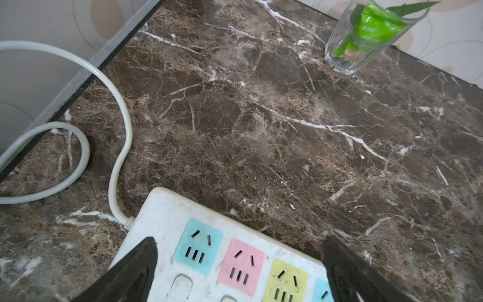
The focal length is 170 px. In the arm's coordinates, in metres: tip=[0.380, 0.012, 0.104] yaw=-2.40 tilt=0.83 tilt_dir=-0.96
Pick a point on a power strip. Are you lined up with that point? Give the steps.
Power strip: at (220, 261)
Where the gripper would land if it went straight down: (230, 235)
Gap right in the picture ≈ -0.009 m
Gap up in the picture ≈ -0.020 m
Picture right, in the arm's axes = (cos(yaw), sin(yaw)) = (cos(-2.40), sin(-2.40)) = (-0.737, -0.675)
Picture up, in the arm's axes = (-sin(yaw), cos(yaw)) = (0.675, -0.737)
Move = gap right * picture right + gap up * picture up = -0.009 * (-0.737, -0.675) + (-0.020) * (0.675, -0.737) = (-0.007, 0.021) m
New position = tip + move = (0.380, 0.012) + (-0.007, 0.021) = (0.373, 0.033) m
Distance to move = sqrt((-0.007)^2 + 0.021^2) = 0.022 m
Lined up (within 0.02 m)? 0.022 >= 0.02, so no
